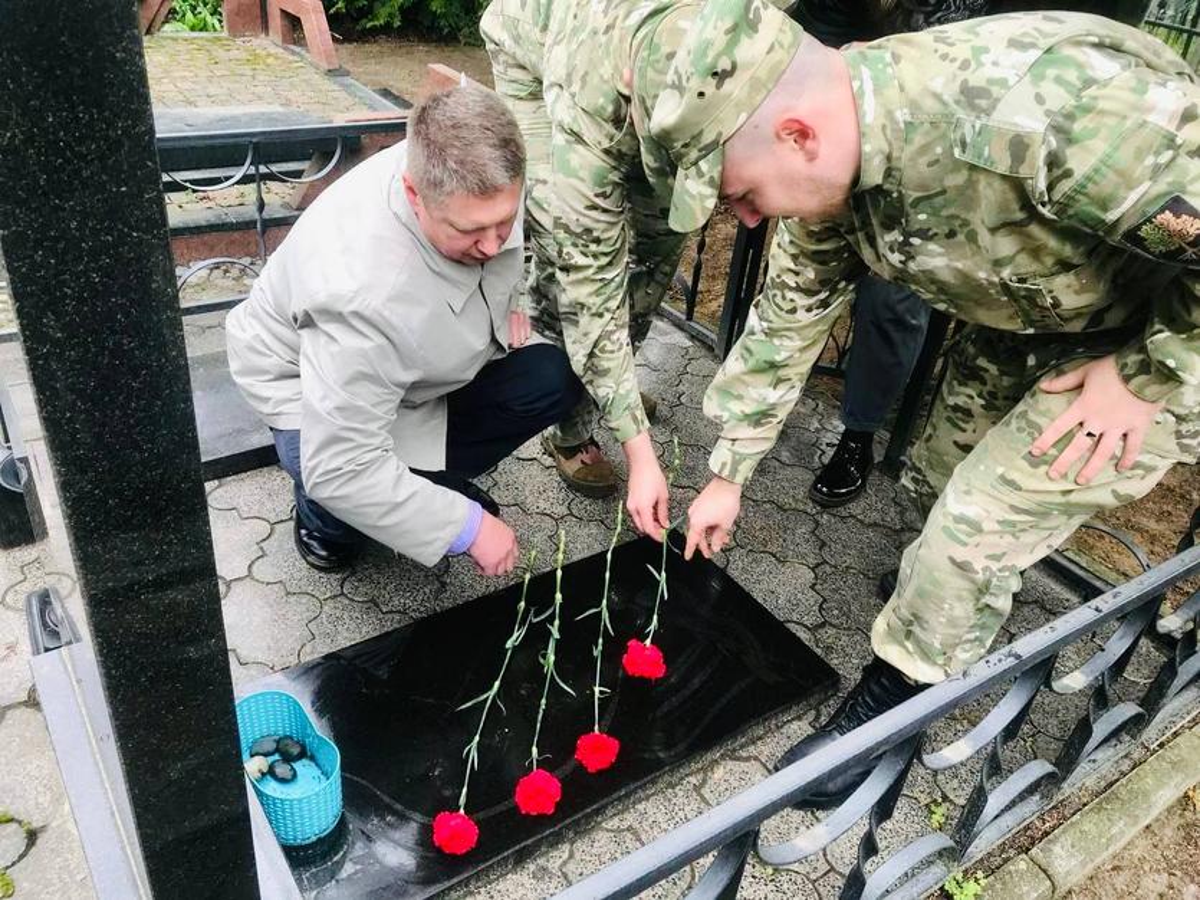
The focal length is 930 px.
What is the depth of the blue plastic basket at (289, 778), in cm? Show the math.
Opposite edges: (258, 690), (327, 836)
Real size ≈ 31.9 cm
Apparent size = √((327 − 258)² + (836 − 690)²) = 161 px
Depth = focal length × real size ÷ apparent size = 930 × 31.9 ÷ 161 = 184.3 cm
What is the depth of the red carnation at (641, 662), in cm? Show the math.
Opposite edges: (621, 660), (664, 660)
Real size ≈ 10.9 cm
Apparent size = 664 − 621 = 43 px
Depth = focal length × real size ÷ apparent size = 930 × 10.9 ÷ 43 = 235.7 cm
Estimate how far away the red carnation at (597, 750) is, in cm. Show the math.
Opposite edges: (574, 752), (619, 752)
Real size ≈ 10.0 cm
Apparent size = 619 − 574 = 45 px
Depth = focal length × real size ÷ apparent size = 930 × 10.0 ÷ 45 = 206.7 cm
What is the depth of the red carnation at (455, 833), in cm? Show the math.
Opposite edges: (432, 833), (479, 833)
Real size ≈ 9.4 cm
Apparent size = 479 − 432 = 47 px
Depth = focal length × real size ÷ apparent size = 930 × 9.4 ÷ 47 = 186.0 cm
